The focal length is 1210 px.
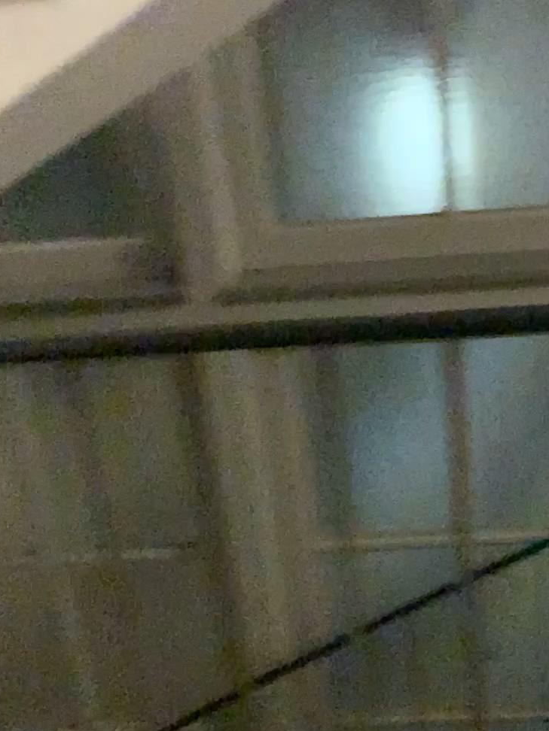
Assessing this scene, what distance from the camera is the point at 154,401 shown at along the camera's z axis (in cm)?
440

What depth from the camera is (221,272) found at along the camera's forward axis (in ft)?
13.6

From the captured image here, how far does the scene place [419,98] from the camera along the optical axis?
12.9ft

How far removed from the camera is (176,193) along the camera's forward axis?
4046 mm

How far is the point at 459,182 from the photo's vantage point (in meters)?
4.02

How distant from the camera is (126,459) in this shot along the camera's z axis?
448 centimetres

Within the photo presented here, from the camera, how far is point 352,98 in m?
3.96

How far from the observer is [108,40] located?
2.02 metres
